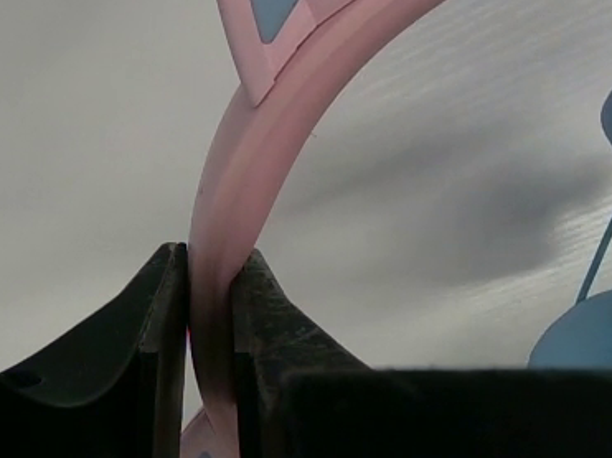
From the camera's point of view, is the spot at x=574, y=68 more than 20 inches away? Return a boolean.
false
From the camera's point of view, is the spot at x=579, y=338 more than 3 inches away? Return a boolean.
true
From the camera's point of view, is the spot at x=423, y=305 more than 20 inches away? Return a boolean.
false
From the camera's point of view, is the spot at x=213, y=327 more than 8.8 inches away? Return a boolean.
false
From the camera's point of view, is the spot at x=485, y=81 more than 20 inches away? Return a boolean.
false
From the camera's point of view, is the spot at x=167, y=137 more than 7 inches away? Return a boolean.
true
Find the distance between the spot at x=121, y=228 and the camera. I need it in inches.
11.4 inches
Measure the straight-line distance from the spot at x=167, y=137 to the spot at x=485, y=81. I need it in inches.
5.4 inches
